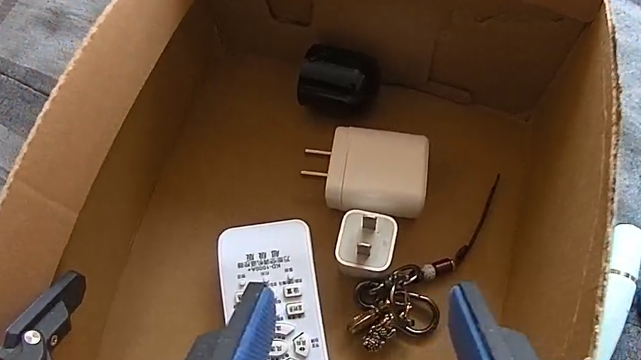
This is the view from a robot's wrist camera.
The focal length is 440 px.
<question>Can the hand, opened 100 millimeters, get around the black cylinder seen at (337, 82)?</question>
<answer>Yes</answer>
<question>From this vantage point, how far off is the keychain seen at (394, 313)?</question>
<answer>207 millimeters</answer>
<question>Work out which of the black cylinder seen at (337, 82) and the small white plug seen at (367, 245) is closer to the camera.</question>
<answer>The small white plug</answer>
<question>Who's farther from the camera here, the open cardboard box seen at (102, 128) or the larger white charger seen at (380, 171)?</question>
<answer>The larger white charger</answer>
